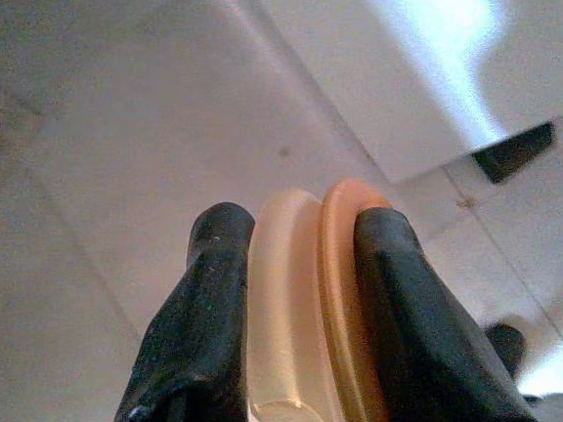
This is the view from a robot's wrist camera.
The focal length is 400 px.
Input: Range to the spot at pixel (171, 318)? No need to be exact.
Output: 6 centimeters
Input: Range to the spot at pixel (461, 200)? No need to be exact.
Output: 63 centimeters
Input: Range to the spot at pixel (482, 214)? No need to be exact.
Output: 63 centimeters
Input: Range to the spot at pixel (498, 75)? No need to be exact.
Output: 26 centimeters
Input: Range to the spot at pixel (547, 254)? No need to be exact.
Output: 63 centimeters
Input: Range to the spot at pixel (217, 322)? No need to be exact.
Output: 6 centimeters
